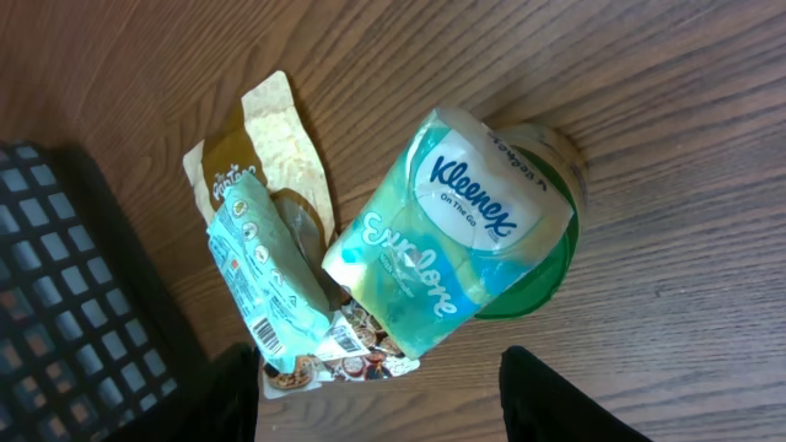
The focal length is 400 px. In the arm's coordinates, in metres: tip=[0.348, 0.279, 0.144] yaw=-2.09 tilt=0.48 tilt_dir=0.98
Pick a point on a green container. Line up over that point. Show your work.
Green container: at (542, 145)
Where the gripper would land: (445, 289)
Error right in the picture ~ 0.015 m
Error up in the picture ~ 0.035 m
Picture right, in the arm's axes = (cos(yaw), sin(yaw)) = (cos(-2.09), sin(-2.09)) = (-0.496, -0.868)
Picture up, in the arm's axes = (-sin(yaw), cos(yaw)) = (0.868, -0.496)
Move = error right * picture right + error up * picture up = 0.015 * (-0.496, -0.868) + 0.035 * (0.868, -0.496) = (0.023, -0.030) m
Target = tip + move = (0.348, 0.279) + (0.023, -0.030) = (0.371, 0.249) m
Distance to move = sqrt(0.023**2 + (-0.030)**2) = 0.038 m
Lined up to begin with (within 0.02 m)? 0.038 >= 0.02, so no
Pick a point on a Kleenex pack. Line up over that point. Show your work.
Kleenex pack: at (459, 225)
Where the gripper would land: (445, 289)
Error right in the picture ~ 0.003 m
Error up in the picture ~ 0.023 m
Picture right, in the arm's axes = (cos(yaw), sin(yaw)) = (cos(-2.09), sin(-2.09)) = (-0.496, -0.868)
Picture up, in the arm's axes = (-sin(yaw), cos(yaw)) = (0.868, -0.496)
Move = error right * picture right + error up * picture up = 0.003 * (-0.496, -0.868) + 0.023 * (0.868, -0.496) = (0.018, -0.014) m
Target = tip + move = (0.348, 0.279) + (0.018, -0.014) = (0.366, 0.265) m
Distance to move = sqrt(0.018**2 + (-0.014)**2) = 0.023 m
Lined up to begin with (within 0.02 m)? 0.023 >= 0.02, so no
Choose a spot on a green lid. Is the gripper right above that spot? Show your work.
Green lid: at (531, 292)
Where the gripper would land: (445, 289)
Error right in the picture ~ 0.023 m
Error up in the picture ~ -0.010 m
Picture right, in the arm's axes = (cos(yaw), sin(yaw)) = (cos(-2.09), sin(-2.09)) = (-0.496, -0.868)
Picture up, in the arm's axes = (-sin(yaw), cos(yaw)) = (0.868, -0.496)
Move = error right * picture right + error up * picture up = 0.023 * (-0.496, -0.868) + (-0.010) * (0.868, -0.496) = (-0.020, -0.015) m
Target = tip + move = (0.348, 0.279) + (-0.020, -0.015) = (0.328, 0.264) m
Distance to move = sqrt((-0.020)**2 + (-0.015)**2) = 0.025 m
Lined up (within 0.02 m)? 0.025 >= 0.02, so no
